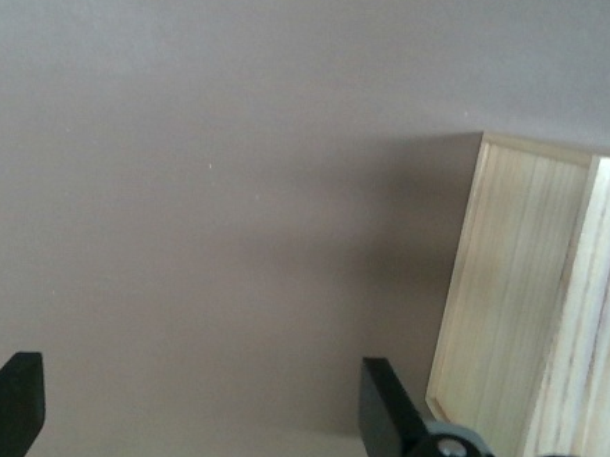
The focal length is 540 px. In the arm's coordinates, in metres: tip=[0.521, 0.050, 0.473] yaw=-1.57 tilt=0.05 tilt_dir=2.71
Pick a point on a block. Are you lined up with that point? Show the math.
Block: pixel (555, 360)
Spot straight below the gripper: (236, 183)
Offset right in the image ≈ 0.268 m
Offset up in the image ≈ -0.126 m
Image right, in the arm's axes = (cos(yaw), sin(yaw)) = (cos(-1.57), sin(-1.57)) = (0.001, -1.000)
Image up, in the arm's axes = (-sin(yaw), cos(yaw)) = (1.000, 0.001)
Move = offset right × image right + offset up × image up = 0.268 × (0.001, -1.000) + (-0.126) × (1.000, 0.001) = (-0.126, -0.268) m
Goal = tip + move = (0.521, 0.050) + (-0.126, -0.268) = (0.395, -0.218) m
Length of the move = √((-0.126)² + (-0.268)²) = 0.296 m
Lined up (within 0.02 m)? 0.296 ≥ 0.02, so no
